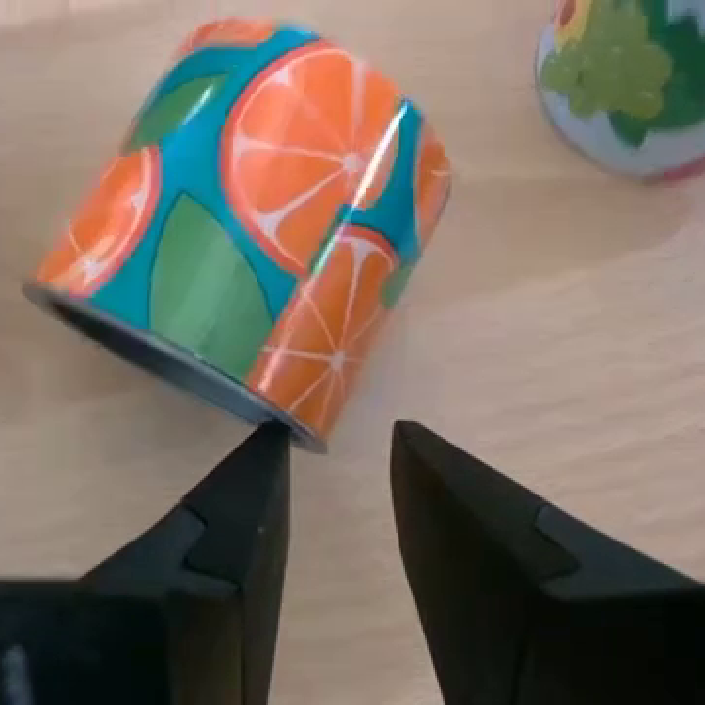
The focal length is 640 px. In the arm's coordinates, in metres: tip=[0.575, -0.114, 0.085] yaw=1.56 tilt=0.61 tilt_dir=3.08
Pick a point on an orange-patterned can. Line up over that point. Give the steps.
Orange-patterned can: at (251, 216)
Where the gripper would land: (327, 478)
Error right in the picture ≈ -0.017 m
Error up in the picture ≈ 0.034 m
Picture right, in the arm's axes = (cos(yaw), sin(yaw)) = (cos(1.56), sin(1.56)) = (0.011, 1.000)
Picture up, in the arm's axes = (-sin(yaw), cos(yaw)) = (-1.000, 0.011)
Move = error right * picture right + error up * picture up = -0.017 * (0.011, 1.000) + 0.034 * (-1.000, 0.011) = (-0.034, -0.017) m
Goal = tip + move = (0.575, -0.114) + (-0.034, -0.017) = (0.541, -0.131) m
Length of the move = sqrt((-0.034)^2 + (-0.017)^2) = 0.038 m
Lined up before moving (within 0.02 m)? 0.038 >= 0.02, so no
